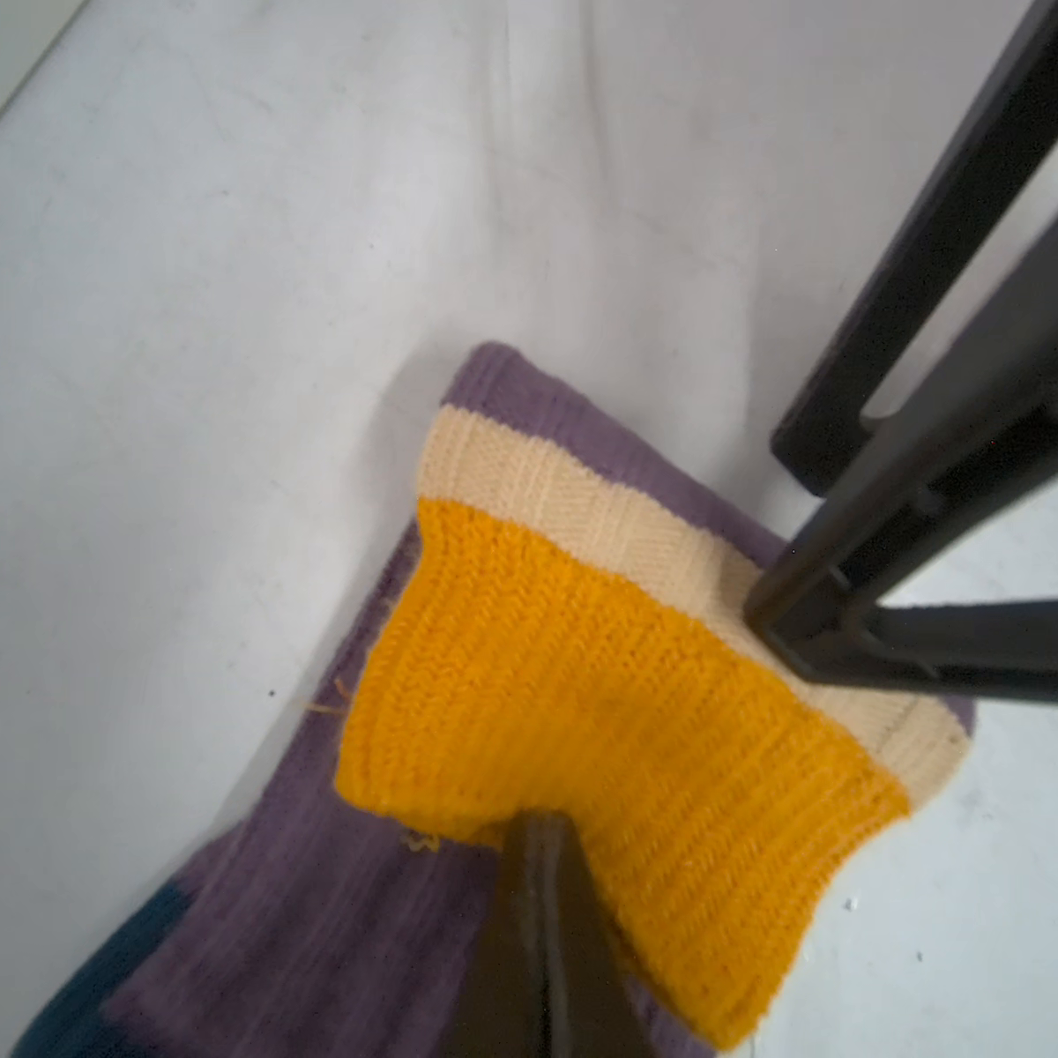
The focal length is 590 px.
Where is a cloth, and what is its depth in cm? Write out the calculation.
Position in the image: (571, 681)
Edge pixels: (418, 564), (835, 869)
Size in pixels = √((835 − 418)² + (869 − 564)²) = 517 px
Actual size ≈ 7.3 cm
Depth = focal length × actual size / size in pixels = 590 × 7.3 / 517 = 8.3 cm
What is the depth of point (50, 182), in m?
0.109
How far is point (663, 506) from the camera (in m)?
0.088
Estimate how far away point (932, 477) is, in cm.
5.5
